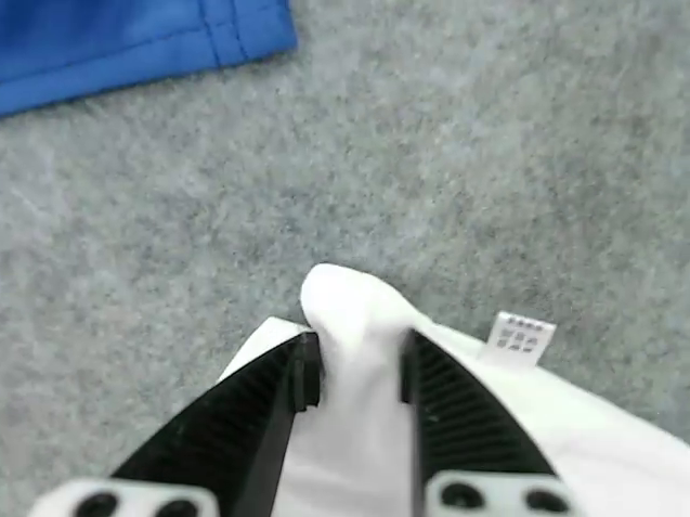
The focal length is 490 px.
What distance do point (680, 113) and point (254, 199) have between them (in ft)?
0.363

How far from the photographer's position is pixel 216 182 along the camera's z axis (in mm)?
120

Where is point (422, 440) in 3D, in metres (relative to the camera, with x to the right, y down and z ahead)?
(0.014, 0.032, 0.088)

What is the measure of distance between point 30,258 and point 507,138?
12.2cm

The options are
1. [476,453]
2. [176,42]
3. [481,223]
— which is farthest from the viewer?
[481,223]

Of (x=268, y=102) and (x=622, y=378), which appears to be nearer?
(x=268, y=102)

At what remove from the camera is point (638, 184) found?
131 millimetres

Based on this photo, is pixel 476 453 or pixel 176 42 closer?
pixel 476 453

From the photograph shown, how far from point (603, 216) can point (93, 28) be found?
13.1 cm

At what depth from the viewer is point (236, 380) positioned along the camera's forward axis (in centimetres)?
10.6

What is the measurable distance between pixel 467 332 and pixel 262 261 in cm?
5.8

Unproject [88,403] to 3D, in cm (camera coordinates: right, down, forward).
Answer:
(-6.8, 3.8, 13.0)

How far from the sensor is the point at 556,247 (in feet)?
0.434

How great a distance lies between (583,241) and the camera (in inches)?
5.22

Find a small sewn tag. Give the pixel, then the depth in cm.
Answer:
(519, 336), 13.5 cm

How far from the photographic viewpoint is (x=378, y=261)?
129 millimetres

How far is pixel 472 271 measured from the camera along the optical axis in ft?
0.432

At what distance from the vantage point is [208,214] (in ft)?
0.400
